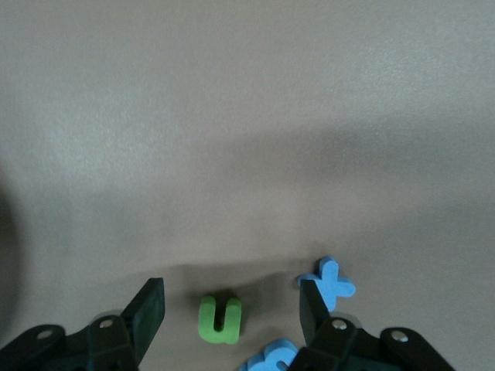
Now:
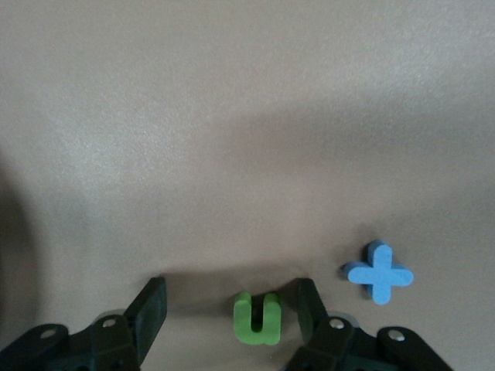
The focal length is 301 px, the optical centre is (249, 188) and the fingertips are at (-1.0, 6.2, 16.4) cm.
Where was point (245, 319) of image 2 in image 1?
[209, 320]
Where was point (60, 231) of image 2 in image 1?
[45, 232]
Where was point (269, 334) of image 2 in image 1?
[229, 334]
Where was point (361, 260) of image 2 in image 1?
[313, 272]
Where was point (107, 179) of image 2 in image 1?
[92, 188]
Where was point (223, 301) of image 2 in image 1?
[190, 302]
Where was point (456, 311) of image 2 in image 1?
[390, 320]
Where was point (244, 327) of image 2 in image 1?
[208, 327]
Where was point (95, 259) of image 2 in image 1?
[76, 259]
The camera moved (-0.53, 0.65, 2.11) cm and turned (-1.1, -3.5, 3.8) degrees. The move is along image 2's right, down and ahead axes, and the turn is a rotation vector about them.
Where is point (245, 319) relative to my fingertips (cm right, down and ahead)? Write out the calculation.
Match in image 1: (209, 320)
Lens distortion: small
Corrected for the turn = (209, 320) rotated by (1.1, 3.5, -3.8) degrees = (236, 314)
Disparity in x = 236 - 245 = -9 px, too small to triangulate
Estimated depth: about 14.4 cm
Right of the camera = (x - centre x) * depth / focal length = (245 - 249) * 14.4 / 301 = -0.2 cm
Down from the camera = (y - centre y) * depth / focal length = (319 - 188) * 14.4 / 301 = 6.3 cm
Offset = (right, down, depth) - fingertips = (-0.2, 6.3, 14.4) - (-1.0, 6.2, 16.4) = (0.8, 0.1, -2.0) cm
Between the fingers? yes
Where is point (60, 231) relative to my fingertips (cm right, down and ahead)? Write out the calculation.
Match in image 1: (45, 232)
Lens distortion: small
Corrected for the turn = (45, 232) rotated by (1.1, 3.5, -3.8) degrees = (74, 237)
Disparity in x = 74 - 60 = 14 px
Pixels from centre = 74 - 249 = -175 px
Depth = (focal length * move right - pixels from centre * move ahead) / disparity = (301 * (-0.53) - (-175) * 2.11) / 14 = (-159.53 - (-369.25)) / 14 = 209.72 / 14 = 15.0 cm
Right of the camera = (x - centre x) * depth / focal length = (60 - 249) * 15.0 / 301 = -9.4 cm
Down from the camera = (y - centre y) * depth / focal length = (231 - 188) * 15.0 / 301 = 2.1 cm
Offset = (right, down, depth) - fingertips = (-9.4, 2.1, 15.0) - (-1.0, 6.2, 16.4) = (-8.4, -4.1, -1.4) cm
Between the fingers? no
